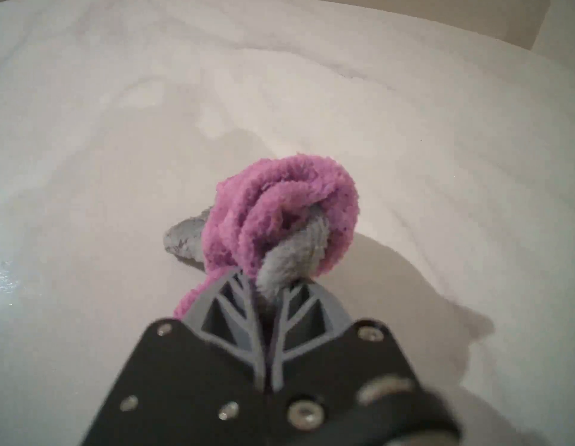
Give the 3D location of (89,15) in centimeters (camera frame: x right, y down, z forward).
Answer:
(-36.0, -37.2, 42.0)

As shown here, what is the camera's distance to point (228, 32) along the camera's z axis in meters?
0.391

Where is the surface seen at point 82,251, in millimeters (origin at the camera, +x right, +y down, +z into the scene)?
(-123, 19, 162)

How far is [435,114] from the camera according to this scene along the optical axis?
30.0cm

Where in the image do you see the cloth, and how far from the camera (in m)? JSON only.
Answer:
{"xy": [284, 212], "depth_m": 0.098}

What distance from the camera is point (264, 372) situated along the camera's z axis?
0.068 m

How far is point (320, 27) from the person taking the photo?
1.433ft

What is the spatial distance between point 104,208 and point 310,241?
0.506 ft

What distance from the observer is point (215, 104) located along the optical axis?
27.0cm

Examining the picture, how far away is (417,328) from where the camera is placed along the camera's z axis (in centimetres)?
15.8

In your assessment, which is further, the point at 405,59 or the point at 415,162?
the point at 405,59

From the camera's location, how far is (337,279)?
0.171m

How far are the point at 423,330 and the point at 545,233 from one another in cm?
15.0

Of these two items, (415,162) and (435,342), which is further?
(415,162)

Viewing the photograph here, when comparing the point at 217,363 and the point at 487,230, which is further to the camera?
the point at 487,230

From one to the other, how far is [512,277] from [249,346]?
19.1 cm

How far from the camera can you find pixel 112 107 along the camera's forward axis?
0.830 ft

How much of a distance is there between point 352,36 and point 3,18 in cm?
76.3
